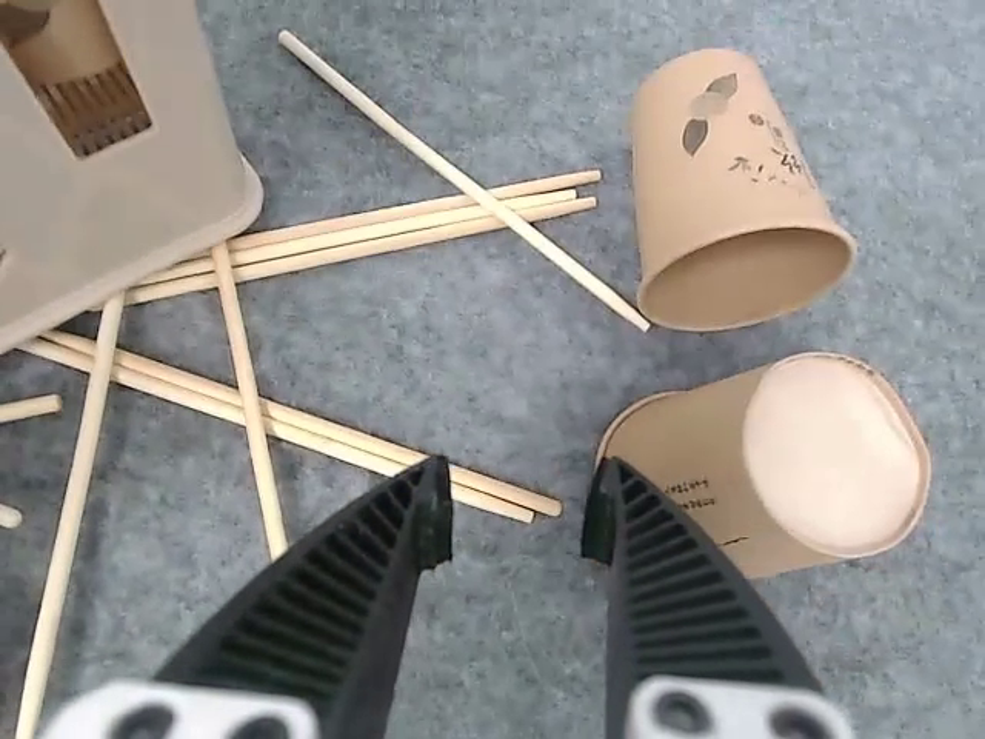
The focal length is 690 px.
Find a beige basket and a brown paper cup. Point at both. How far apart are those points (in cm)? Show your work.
Beige basket: pixel (125, 173), depth: about 19.1 cm
Brown paper cup: pixel (716, 273), depth: about 28.1 cm
Offset across the image: about 19.0 cm
Depth offset = 28.1 - 19.1 = 9.0 cm
Total distance = sqrt(offset across the image^2 + depth offset^2) = sqrt(19.0^2 + 9.0^2) = 21.0 cm
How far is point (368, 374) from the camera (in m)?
0.253
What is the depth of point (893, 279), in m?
0.301
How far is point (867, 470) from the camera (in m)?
0.180
